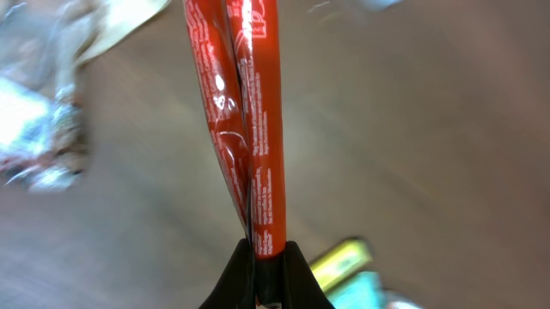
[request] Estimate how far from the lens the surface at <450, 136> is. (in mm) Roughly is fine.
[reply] 322 mm
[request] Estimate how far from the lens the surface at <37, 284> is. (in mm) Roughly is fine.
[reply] 225 mm
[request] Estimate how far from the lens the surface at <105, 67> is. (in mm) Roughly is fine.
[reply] 237 mm
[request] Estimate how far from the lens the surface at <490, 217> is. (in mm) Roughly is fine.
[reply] 335 mm
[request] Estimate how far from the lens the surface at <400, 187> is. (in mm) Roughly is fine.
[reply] 305 mm
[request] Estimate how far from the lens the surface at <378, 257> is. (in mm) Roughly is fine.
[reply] 298 mm
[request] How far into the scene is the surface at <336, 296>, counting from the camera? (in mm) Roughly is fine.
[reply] 276 mm
